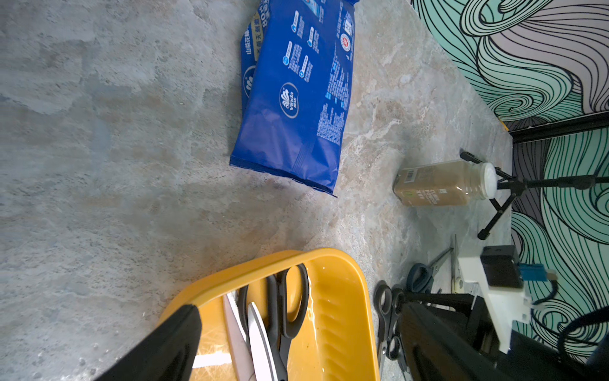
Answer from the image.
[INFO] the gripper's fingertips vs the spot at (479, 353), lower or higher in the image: Higher
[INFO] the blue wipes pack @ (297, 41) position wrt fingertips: Left by 0.3 centimetres, up by 11.5 centimetres, forward by 15.7 centimetres
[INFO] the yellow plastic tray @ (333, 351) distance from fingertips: 15.7 centimetres
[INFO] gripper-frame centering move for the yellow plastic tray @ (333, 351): Right by 3.3 centimetres, down by 14.0 centimetres
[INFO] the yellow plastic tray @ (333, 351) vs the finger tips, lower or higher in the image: Lower
